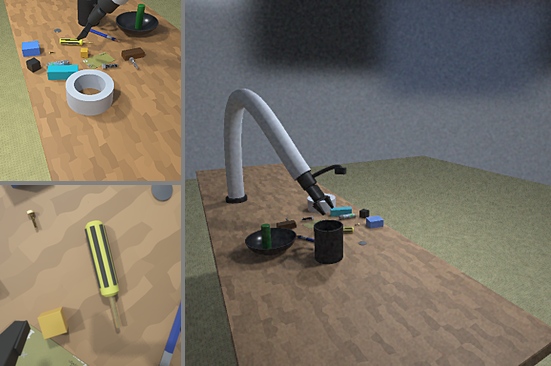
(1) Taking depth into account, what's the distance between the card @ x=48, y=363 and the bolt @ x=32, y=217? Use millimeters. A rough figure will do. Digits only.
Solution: 149
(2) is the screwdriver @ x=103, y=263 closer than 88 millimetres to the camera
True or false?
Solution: False.
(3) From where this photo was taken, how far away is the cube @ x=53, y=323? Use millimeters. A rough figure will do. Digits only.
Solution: 177
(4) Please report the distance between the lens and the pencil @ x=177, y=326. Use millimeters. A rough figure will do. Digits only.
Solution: 199
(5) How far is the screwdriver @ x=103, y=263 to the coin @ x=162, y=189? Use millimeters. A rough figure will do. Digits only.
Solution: 110
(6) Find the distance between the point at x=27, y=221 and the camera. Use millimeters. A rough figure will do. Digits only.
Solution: 195
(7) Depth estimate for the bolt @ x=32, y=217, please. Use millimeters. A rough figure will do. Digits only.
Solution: 190
